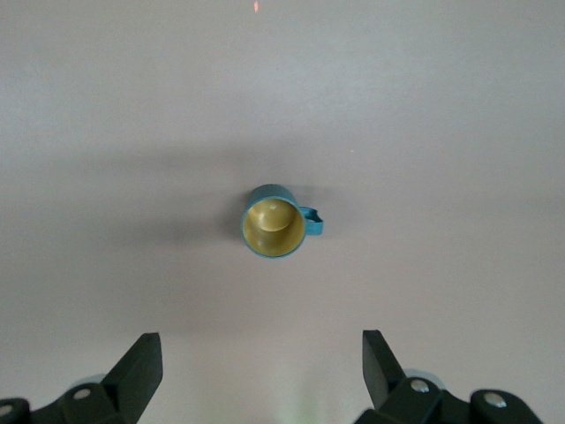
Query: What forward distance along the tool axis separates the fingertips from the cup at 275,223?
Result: It's 35 cm.
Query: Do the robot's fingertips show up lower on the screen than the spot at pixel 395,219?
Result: Yes.
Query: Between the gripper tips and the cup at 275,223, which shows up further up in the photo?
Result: In the photo, the cup at 275,223 appears further up.
